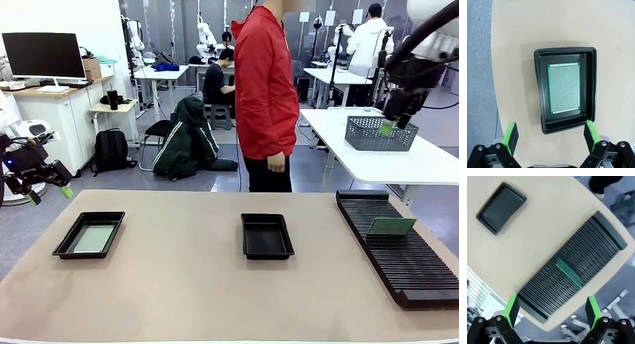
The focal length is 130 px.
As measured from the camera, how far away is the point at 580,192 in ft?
1.438

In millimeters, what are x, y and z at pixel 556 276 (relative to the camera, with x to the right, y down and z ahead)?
(20, 65, 481)

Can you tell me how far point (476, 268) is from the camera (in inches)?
20.02

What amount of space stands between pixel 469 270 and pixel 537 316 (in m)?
0.502

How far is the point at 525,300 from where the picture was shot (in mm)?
491

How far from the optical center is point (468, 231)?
477 millimetres

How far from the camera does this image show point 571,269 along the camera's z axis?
0.471m

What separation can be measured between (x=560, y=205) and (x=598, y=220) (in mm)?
153

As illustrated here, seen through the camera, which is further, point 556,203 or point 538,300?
point 538,300

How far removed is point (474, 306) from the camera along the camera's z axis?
0.703m

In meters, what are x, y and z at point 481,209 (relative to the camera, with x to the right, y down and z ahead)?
(-0.281, -0.209, 0.427)

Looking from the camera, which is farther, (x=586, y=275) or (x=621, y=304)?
(x=621, y=304)

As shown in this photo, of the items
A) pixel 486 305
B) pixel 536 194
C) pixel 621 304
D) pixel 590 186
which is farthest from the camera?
pixel 621 304

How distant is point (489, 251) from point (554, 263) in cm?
27.9

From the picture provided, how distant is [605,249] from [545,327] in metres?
0.449

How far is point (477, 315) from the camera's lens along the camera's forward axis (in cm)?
68.7

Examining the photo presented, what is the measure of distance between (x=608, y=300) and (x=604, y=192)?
1369mm

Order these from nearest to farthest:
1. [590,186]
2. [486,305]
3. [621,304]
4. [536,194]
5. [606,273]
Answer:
[536,194] → [606,273] → [486,305] → [590,186] → [621,304]

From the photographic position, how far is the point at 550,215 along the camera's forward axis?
0.460 metres

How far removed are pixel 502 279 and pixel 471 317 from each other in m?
0.494

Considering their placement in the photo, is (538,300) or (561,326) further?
(561,326)

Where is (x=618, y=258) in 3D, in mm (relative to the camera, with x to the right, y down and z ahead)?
(289, -8, 482)

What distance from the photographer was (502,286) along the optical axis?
51.9cm
